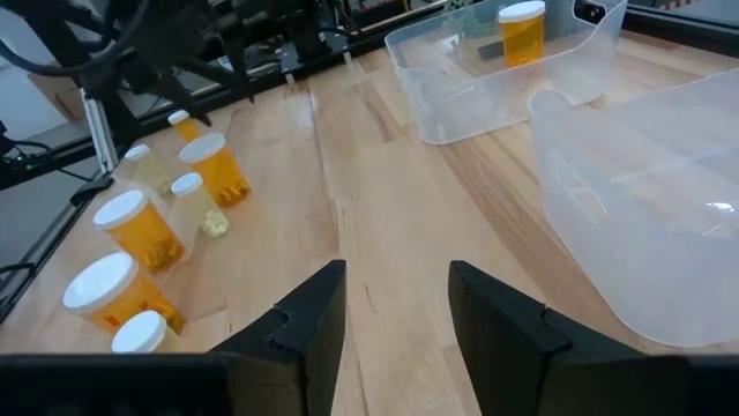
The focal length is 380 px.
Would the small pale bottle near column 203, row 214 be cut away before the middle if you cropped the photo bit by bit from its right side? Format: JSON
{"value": "no"}

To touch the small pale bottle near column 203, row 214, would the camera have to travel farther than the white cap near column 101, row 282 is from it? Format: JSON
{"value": "yes"}

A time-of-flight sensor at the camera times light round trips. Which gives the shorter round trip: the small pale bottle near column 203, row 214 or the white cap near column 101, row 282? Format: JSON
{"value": "the white cap"}

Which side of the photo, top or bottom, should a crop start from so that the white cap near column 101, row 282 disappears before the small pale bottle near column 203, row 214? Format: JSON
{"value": "bottom"}

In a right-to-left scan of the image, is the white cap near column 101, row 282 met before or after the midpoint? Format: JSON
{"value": "after"}

